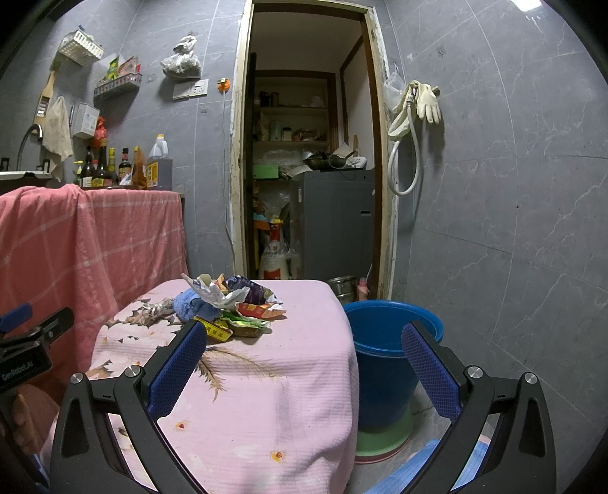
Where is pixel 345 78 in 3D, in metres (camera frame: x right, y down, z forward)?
(0.424, -1.687, 1.759)

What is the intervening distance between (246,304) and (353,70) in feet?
7.04

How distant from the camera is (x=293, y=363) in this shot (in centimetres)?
27.9

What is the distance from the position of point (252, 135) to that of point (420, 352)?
231.6 centimetres

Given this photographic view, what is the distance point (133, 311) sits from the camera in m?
0.38

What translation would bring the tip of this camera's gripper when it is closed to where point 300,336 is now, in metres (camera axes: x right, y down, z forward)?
(-0.004, 0.088, 0.210)

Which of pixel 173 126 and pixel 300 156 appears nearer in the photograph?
pixel 173 126

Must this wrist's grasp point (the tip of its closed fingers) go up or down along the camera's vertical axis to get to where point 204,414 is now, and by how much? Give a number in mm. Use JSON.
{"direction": "down", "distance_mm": 134}

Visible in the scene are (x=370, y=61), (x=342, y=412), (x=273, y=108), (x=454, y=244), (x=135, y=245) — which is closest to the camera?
(x=342, y=412)

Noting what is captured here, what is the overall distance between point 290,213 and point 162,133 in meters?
1.18

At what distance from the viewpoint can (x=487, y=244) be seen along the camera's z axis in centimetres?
59.3

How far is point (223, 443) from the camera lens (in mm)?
158

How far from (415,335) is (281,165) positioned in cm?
219.3

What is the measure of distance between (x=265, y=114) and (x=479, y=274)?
2.23 meters

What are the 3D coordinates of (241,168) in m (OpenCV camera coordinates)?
(-0.260, -0.370, 0.950)

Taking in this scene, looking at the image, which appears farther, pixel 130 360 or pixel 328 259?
pixel 328 259

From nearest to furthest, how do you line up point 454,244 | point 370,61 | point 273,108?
point 454,244
point 370,61
point 273,108

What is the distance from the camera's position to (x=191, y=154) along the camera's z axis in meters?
0.86

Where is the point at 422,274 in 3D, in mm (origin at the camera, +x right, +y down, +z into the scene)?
(569, 96, 993)

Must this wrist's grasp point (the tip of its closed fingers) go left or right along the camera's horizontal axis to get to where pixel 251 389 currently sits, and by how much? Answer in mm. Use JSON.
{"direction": "left", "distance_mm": 60}

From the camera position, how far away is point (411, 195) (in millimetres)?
1033

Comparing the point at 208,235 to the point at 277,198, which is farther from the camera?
the point at 277,198

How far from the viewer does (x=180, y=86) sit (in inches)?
29.95

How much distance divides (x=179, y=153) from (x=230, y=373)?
0.94 meters

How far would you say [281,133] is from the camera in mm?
2090

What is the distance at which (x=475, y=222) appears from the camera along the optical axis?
0.65 meters

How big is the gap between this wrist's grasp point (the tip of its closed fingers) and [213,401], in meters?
0.18
